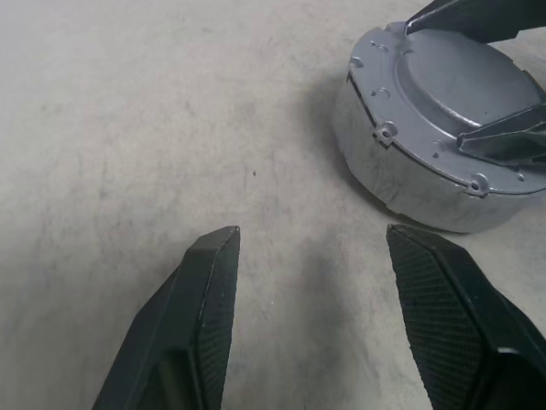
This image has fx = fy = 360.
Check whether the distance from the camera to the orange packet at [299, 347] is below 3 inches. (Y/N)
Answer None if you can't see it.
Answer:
None
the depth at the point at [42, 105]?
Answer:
5.8 inches
